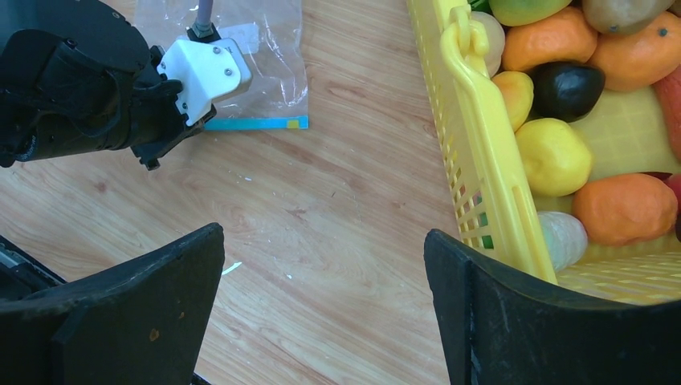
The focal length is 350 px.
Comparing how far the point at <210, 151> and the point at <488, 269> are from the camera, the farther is the point at <210, 151>.
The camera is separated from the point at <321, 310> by 36.4 cm.
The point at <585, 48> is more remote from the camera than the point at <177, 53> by 4.6 cm.
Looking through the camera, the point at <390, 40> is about 43.1 cm away.
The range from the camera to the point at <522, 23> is 32.8 cm.
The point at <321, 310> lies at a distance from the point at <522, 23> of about 34.9 cm.
